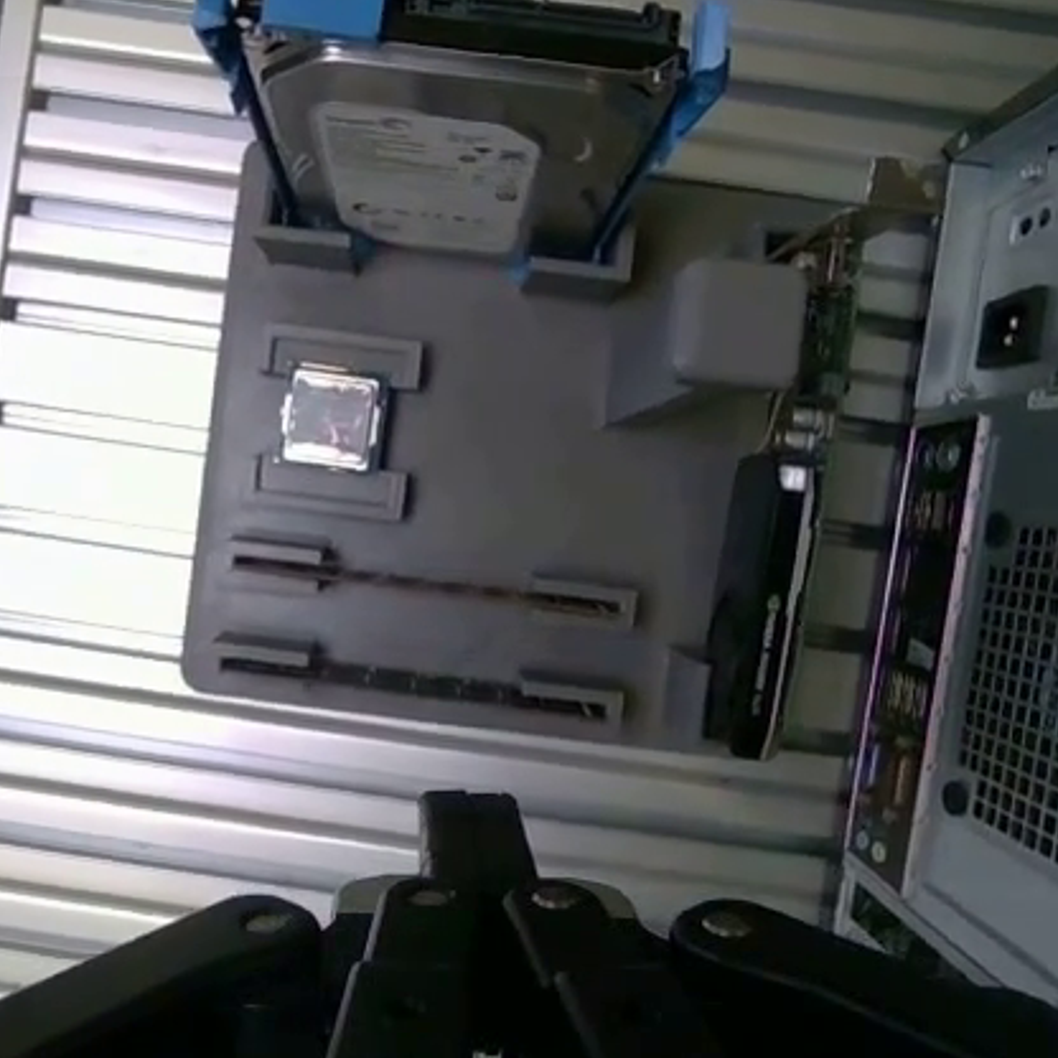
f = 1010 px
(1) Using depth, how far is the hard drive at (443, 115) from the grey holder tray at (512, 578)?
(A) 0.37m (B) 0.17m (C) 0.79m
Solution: (B)
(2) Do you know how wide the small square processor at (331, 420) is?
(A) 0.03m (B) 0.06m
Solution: (A)
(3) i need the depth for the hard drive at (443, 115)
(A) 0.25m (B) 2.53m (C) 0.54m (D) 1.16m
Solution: (A)
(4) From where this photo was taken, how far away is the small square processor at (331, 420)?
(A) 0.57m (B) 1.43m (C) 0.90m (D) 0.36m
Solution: (D)
